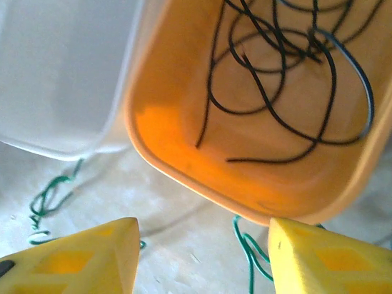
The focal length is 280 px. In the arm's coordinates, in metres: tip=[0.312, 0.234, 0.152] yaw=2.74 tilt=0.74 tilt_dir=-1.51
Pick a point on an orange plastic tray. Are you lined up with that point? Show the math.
Orange plastic tray: pixel (187, 138)
Going straight down, the gripper lands at: (252, 210)
Error right in the image ≈ -0.067 m
Error up in the image ≈ 0.054 m
Image right, in the arm's axes = (cos(yaw), sin(yaw)) = (cos(2.74), sin(2.74)) = (-0.920, 0.391)
Image up, in the arm's axes = (-sin(yaw), cos(yaw)) = (-0.391, -0.920)
Move = error right × image right + error up × image up = -0.067 × (-0.920, 0.391) + 0.054 × (-0.391, -0.920) = (0.041, -0.076) m
Goal = tip + move = (0.312, 0.234) + (0.041, -0.076) = (0.353, 0.158) m
Length of the move = √(0.041² + (-0.076)²) = 0.086 m
Lined up (within 0.02 m)? 0.086 ≥ 0.02, so no
